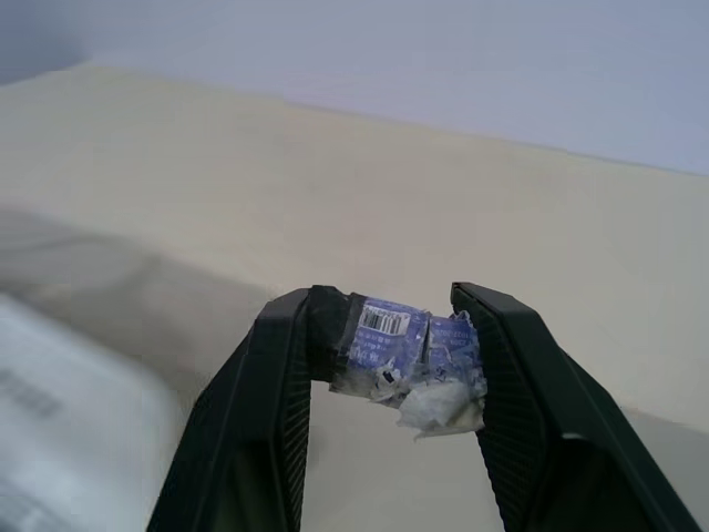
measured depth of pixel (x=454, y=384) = 0.08 metres.
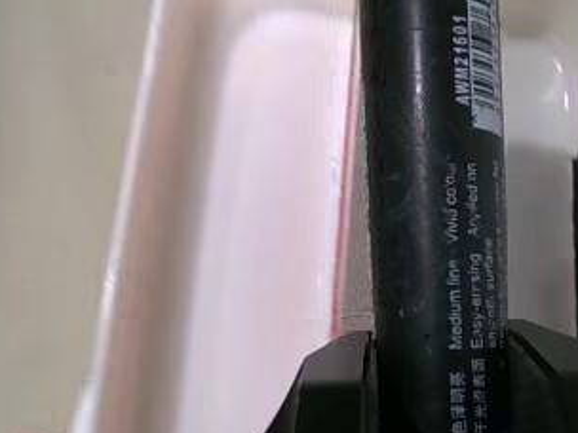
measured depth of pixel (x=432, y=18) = 0.10 metres.
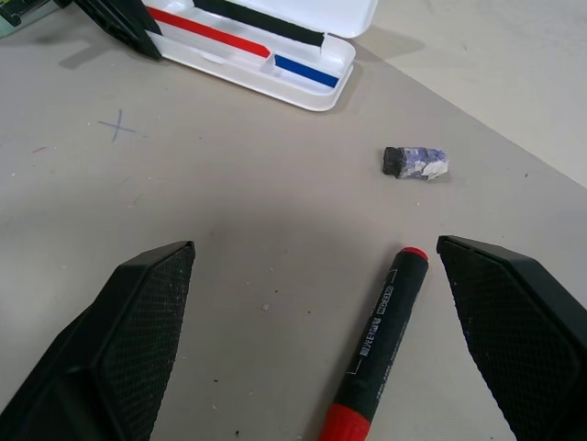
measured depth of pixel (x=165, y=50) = 0.27 metres.
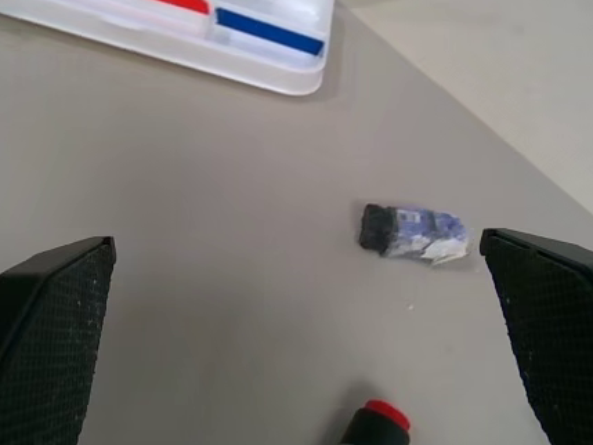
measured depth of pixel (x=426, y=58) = 0.32 metres.
